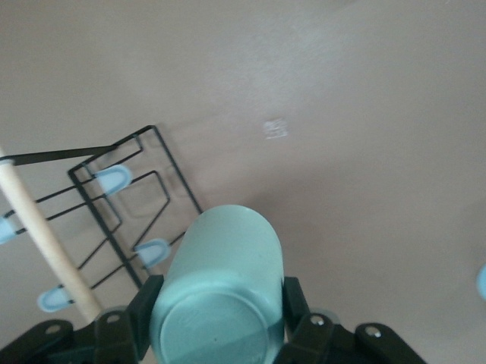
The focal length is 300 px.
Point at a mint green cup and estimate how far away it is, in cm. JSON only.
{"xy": [216, 314], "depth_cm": 12.1}
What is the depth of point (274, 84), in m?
0.36
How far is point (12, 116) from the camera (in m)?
0.38
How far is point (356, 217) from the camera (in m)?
0.38
